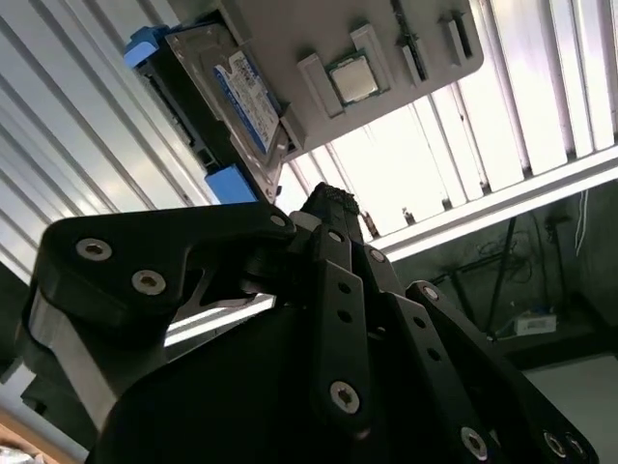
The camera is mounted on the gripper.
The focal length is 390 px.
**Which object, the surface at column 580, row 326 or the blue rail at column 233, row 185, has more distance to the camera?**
The surface at column 580, row 326

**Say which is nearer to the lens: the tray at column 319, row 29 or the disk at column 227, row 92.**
The disk

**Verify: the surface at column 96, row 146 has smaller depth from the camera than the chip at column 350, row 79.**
No

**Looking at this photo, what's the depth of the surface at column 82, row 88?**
347 millimeters

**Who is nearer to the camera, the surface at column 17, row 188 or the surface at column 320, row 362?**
The surface at column 320, row 362

